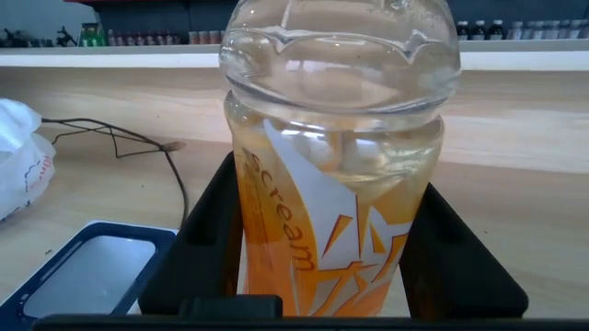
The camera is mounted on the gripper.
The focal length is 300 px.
1. Which has the larger distance to the camera, the point at column 471, row 29 or the point at column 166, row 97?
the point at column 471, row 29
2. Guess how far the point at column 471, row 62 is from the lens.
about 32.3 cm
3. Find the depth of the point at column 190, row 271.
about 7.1 cm
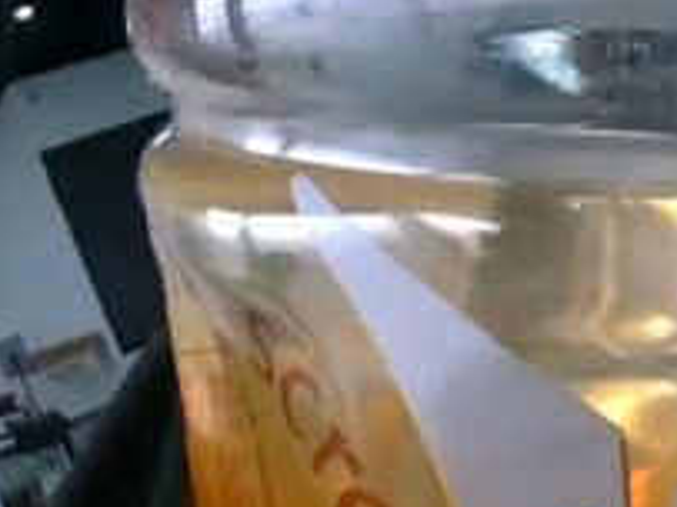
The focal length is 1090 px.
4. Guess how far the point at column 468, row 288 is from the lens.
about 7.6 cm
5. Find the depth of the point at column 555, row 298.
about 7.6 cm
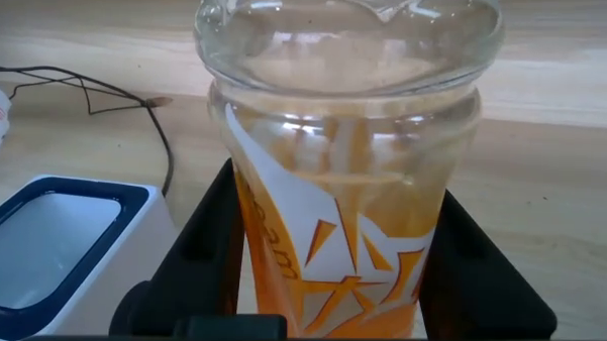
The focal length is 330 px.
6. Guess how far the point at column 18, row 131 is from the lens.
about 45.4 cm
7. Find the depth of the point at column 20, row 119.
about 49.0 cm
